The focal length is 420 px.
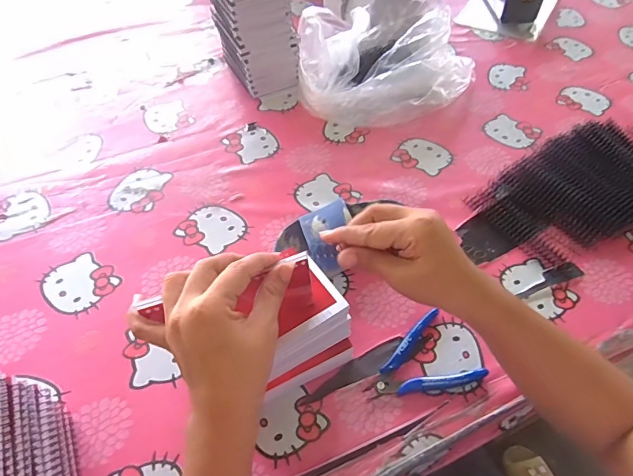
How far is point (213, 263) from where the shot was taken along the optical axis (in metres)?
0.322

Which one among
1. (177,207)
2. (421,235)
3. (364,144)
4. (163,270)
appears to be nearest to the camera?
(421,235)

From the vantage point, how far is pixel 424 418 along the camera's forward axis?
1.309 feet

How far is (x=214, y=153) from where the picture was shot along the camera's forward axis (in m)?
0.657

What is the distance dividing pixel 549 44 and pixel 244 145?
2.068 feet

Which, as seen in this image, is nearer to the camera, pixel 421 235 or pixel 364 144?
pixel 421 235

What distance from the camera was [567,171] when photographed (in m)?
0.570

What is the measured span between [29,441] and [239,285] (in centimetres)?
21.4

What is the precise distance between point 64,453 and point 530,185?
60.4cm

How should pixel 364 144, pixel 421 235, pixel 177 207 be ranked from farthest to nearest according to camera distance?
pixel 364 144, pixel 177 207, pixel 421 235

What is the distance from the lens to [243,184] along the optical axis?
61.2cm

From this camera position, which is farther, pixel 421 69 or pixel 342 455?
pixel 421 69

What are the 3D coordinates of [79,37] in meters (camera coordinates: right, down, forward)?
(-0.458, -0.388, 0.895)

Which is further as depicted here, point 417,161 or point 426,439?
point 417,161

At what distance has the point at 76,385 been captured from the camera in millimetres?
451

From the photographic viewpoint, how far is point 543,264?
1.631 ft

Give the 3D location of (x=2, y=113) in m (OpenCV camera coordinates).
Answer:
(-0.502, -0.197, 0.743)

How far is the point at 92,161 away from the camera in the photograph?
65.7 centimetres

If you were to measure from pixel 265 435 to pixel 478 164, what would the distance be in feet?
1.534

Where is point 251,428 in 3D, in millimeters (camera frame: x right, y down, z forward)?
(-42, 126, 281)

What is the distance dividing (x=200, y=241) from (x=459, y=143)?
1.331 feet

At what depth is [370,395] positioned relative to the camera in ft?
1.369

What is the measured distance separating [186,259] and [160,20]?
0.608m
